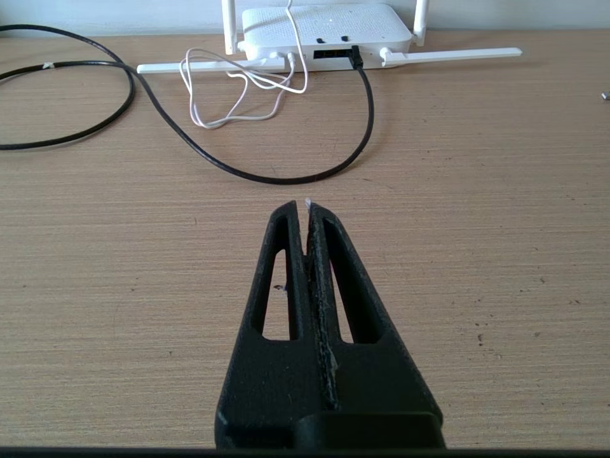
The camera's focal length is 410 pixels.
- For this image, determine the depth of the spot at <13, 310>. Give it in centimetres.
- 28.7 centimetres
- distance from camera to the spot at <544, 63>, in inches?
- 21.3 inches
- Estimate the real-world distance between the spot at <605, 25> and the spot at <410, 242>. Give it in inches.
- 20.9 inches
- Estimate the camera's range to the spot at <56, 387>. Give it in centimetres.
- 25.4 centimetres
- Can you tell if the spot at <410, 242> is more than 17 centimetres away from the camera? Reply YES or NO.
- YES
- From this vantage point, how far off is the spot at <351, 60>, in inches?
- 19.9 inches
